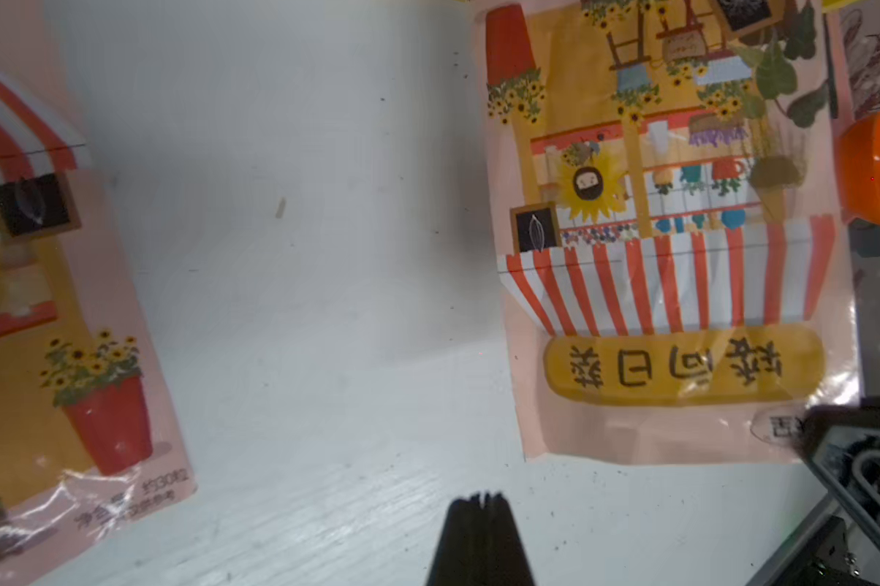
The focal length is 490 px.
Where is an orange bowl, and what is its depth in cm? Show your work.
Pixel: (870, 148)
Edge pixels: (863, 119), (876, 224)
Size in pixels = √((876 − 863)² + (224 − 119)²) = 106 px
Real size ≈ 10.0 cm
Distance from the camera = focal length × real size / size in pixels = 490 × 10.0 / 106 = 46.2 cm
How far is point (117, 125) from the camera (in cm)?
15.6
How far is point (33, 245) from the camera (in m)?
0.140
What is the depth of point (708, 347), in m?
0.158
